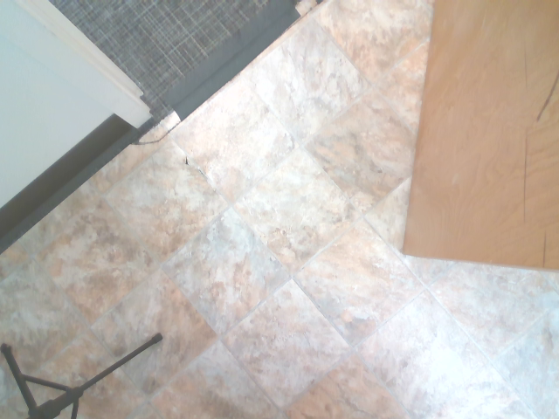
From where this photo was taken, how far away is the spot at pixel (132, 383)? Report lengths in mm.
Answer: About 1067 millimeters from the camera.
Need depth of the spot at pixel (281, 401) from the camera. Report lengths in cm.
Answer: 105.4 centimeters.
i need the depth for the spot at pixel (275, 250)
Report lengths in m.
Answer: The spot at pixel (275, 250) sits about 1.064 meters away.
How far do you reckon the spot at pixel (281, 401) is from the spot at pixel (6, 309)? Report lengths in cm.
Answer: Somewhere around 58.7 centimeters.
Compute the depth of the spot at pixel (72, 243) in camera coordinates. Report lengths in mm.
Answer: Depth: 1081 millimeters.
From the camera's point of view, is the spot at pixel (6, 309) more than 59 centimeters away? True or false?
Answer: True
